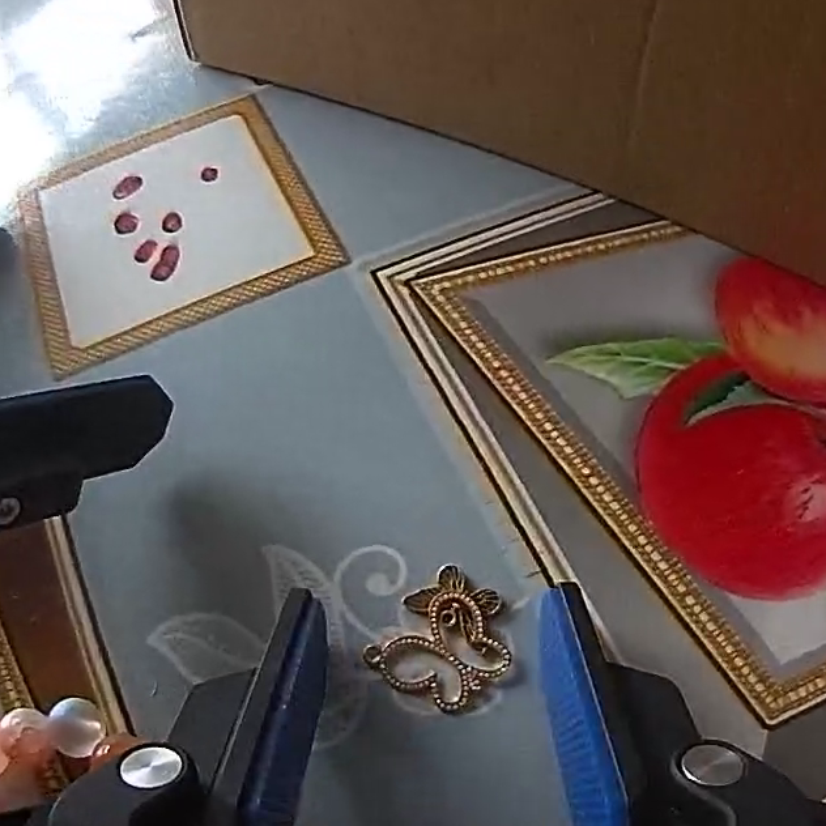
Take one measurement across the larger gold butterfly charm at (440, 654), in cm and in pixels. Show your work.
Actual span ≈ 2.2 cm
Endpoints: (409, 694), (493, 589)
Span in the image = sqrt((493 - 409)^2 + (694 - 589)^2) = 134 px
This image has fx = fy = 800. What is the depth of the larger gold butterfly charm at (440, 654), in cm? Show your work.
Depth = focal length * actual span / span in the image = 800 * 2.2 / 134 = 13.1 cm
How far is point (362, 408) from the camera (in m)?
0.15
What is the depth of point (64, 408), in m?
0.11
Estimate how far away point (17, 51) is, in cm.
20.8
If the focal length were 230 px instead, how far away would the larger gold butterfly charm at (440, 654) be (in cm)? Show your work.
Depth = focal length * actual span / span in the image = 230 * 2.2 / 134 = 3.8 cm
